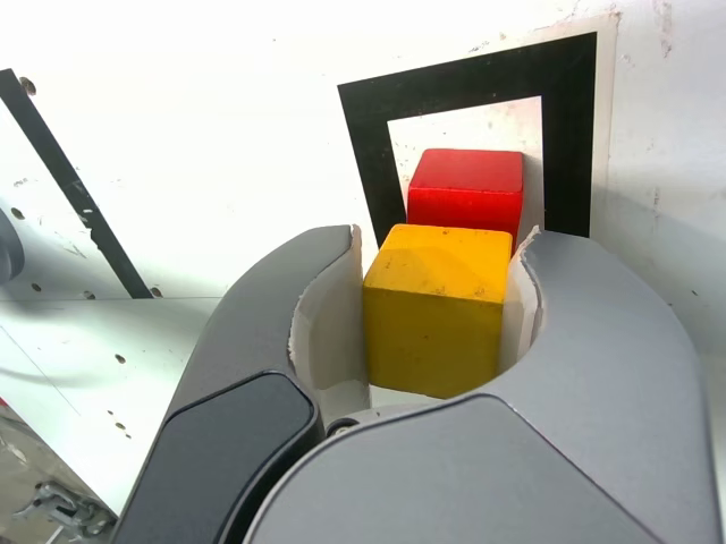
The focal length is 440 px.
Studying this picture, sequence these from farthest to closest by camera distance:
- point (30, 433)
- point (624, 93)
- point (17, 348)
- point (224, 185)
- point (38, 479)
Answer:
point (38, 479) → point (30, 433) → point (17, 348) → point (224, 185) → point (624, 93)

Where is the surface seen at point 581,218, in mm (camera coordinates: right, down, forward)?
(95, -23, 189)

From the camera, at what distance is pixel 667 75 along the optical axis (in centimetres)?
15.2

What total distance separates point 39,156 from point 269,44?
0.556ft

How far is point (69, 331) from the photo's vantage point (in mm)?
360

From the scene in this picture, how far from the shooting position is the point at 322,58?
0.180 meters

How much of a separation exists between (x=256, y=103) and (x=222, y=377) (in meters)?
0.159

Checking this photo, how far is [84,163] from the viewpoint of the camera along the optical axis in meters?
0.249

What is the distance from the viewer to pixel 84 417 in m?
0.450

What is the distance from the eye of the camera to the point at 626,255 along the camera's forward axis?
0.631 feet

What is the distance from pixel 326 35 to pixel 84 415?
44.9cm

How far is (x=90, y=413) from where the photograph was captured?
17.28 inches

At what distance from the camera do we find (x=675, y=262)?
0.618 feet

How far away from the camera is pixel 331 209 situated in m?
0.220

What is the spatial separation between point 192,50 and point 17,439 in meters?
3.271

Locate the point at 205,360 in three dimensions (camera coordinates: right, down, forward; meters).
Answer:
(-0.027, 0.016, 0.078)

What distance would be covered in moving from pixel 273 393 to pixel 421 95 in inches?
5.75

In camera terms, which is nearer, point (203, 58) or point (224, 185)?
point (203, 58)

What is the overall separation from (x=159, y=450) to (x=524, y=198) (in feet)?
0.562

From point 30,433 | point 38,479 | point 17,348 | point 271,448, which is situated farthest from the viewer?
point 38,479

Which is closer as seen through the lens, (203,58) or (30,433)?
(203,58)

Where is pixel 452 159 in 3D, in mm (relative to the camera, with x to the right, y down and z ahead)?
(37, -45, 176)

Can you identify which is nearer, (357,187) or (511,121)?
(511,121)
